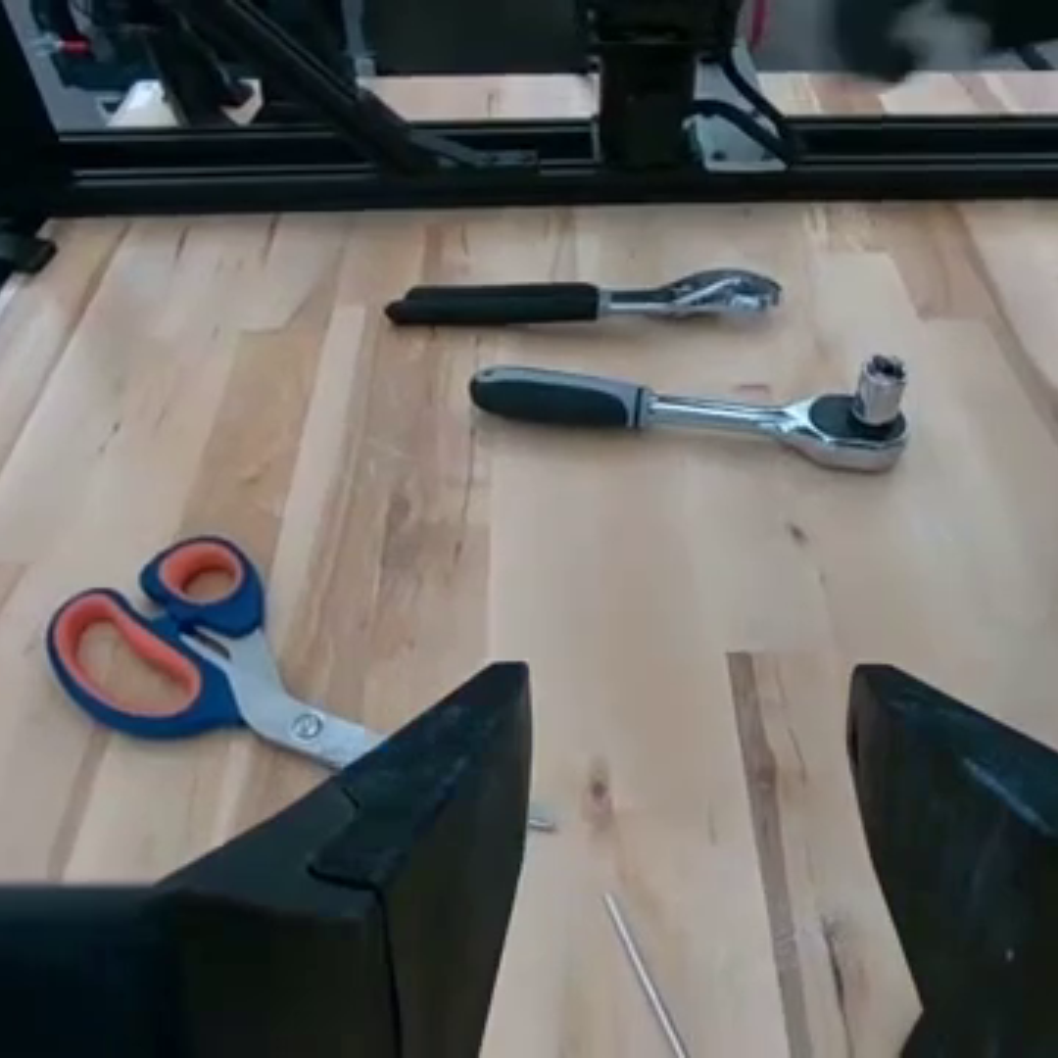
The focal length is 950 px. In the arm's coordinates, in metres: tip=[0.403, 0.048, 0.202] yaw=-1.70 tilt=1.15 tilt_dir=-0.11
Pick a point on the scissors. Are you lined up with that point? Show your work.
Scissors: at (198, 642)
Going straight down, the gripper lands: below the image
Error right in the image: about -0.167 m
Error up in the image: about 0.156 m
Image right, in the arm's axes = (cos(yaw), sin(yaw)) = (cos(-1.70), sin(-1.70)) = (-0.129, -0.992)
Image up, in the arm's axes = (-sin(yaw), cos(yaw)) = (0.992, -0.129)
Move = error right * image right + error up * image up = -0.167 * (-0.129, -0.992) + 0.156 * (0.992, -0.129) = (0.176, 0.146) m
Goal = tip + move = (0.403, 0.048) + (0.176, 0.146) = (0.579, 0.194) m
Length of the move = sqrt(0.176^2 + 0.146^2) = 0.229 m
Lined up (within 0.02 m)? 0.229 >= 0.02, so no
